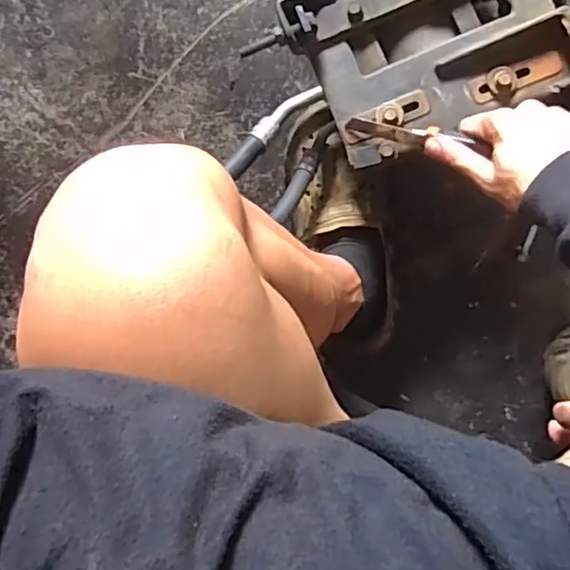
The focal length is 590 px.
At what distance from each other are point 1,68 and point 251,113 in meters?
0.31

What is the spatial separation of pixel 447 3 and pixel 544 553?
0.49 metres

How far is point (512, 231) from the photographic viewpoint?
712 mm

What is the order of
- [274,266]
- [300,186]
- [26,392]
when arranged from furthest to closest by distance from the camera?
[300,186], [274,266], [26,392]

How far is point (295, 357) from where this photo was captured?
0.965ft

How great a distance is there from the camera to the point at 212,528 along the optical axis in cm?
20.2

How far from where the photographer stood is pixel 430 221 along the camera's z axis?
0.71 meters

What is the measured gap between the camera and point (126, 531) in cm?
19.6

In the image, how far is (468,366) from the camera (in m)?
0.77

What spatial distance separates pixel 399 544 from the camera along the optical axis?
0.20 m

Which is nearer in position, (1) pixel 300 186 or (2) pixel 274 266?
(2) pixel 274 266

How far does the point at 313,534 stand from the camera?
0.20 metres

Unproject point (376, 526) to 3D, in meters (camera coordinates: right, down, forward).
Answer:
(0.030, 0.076, 0.207)

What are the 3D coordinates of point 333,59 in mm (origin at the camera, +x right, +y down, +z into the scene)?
(47, -216, 535)

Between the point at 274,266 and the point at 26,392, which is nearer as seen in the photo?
the point at 26,392

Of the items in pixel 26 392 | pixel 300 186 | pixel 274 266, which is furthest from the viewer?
pixel 300 186

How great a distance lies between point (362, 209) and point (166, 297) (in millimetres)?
420

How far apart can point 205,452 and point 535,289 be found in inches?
24.26

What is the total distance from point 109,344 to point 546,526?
15.8 cm

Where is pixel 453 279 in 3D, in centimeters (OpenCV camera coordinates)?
(20.9, -1.3, 73.9)

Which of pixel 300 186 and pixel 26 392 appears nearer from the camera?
pixel 26 392

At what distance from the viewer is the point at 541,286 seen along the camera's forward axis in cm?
72.6

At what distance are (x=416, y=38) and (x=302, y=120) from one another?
0.17m
